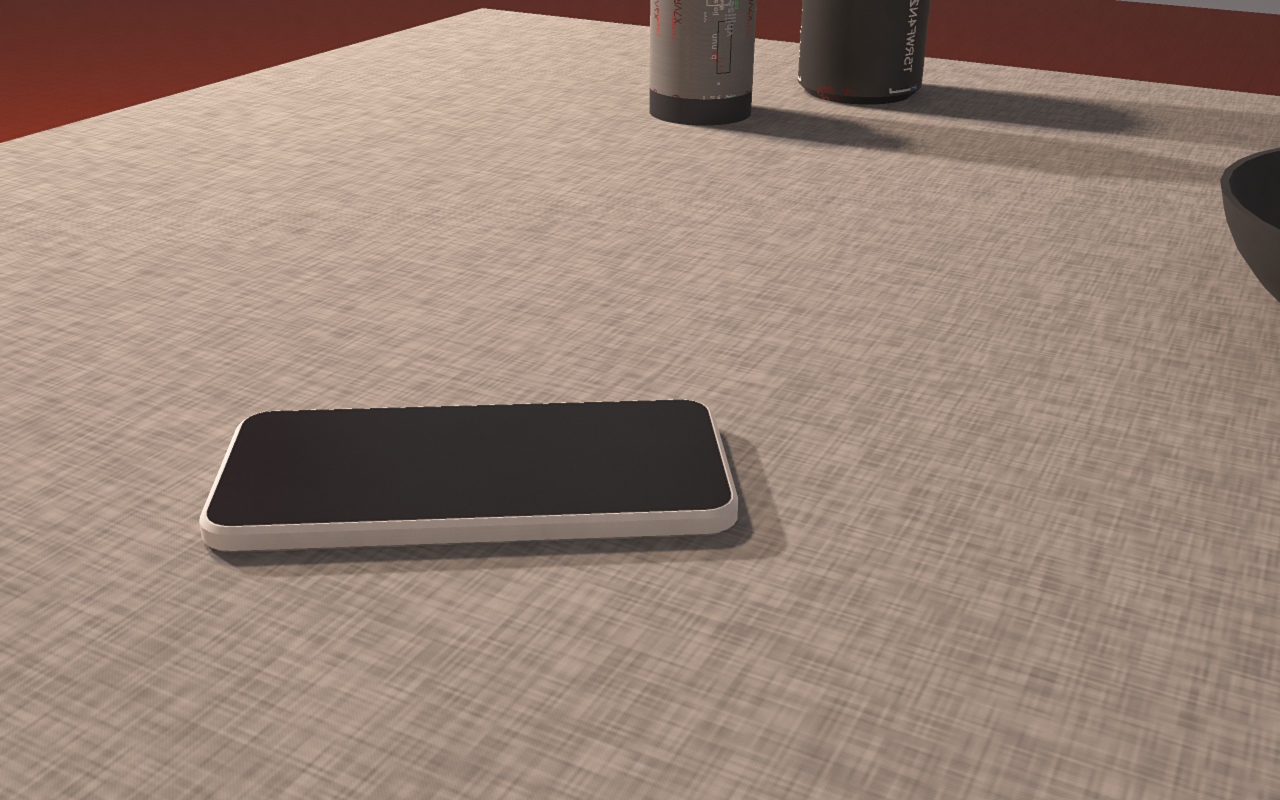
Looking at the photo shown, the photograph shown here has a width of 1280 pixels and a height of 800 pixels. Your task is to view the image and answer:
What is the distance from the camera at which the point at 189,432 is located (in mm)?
414

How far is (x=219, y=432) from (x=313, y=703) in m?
0.142

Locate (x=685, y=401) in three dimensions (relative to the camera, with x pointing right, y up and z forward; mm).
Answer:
(14, 0, 418)

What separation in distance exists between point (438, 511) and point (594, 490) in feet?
0.143

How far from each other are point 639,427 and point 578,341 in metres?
0.086

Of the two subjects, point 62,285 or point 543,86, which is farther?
point 543,86

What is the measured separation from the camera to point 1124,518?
14.70 inches

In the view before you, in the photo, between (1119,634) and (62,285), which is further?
(62,285)

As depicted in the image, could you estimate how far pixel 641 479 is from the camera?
0.374m

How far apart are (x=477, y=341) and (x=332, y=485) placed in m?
0.121

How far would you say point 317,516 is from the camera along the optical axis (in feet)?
1.164

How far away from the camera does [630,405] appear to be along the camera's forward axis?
1.363ft

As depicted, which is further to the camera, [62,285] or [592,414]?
[62,285]

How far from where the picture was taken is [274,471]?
376 millimetres

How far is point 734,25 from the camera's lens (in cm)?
73.0

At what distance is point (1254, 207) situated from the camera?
1.695 ft

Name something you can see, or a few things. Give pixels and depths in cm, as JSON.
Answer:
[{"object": "phone", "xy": [470, 476], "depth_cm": 37.5}]

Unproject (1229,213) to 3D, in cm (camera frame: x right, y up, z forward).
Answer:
(21.1, 6.7, 47.3)
